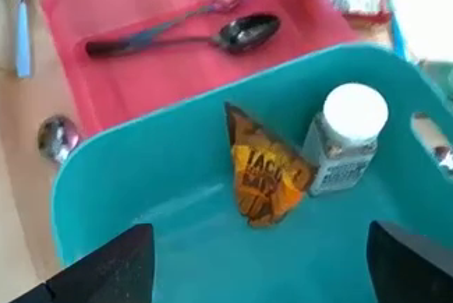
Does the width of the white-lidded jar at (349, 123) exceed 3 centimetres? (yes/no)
Yes
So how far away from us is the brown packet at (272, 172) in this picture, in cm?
Roughly 33.4 centimetres
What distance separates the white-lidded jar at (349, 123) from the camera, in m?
Roughly 0.322 metres
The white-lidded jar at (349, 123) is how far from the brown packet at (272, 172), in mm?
Roughly 65 millimetres
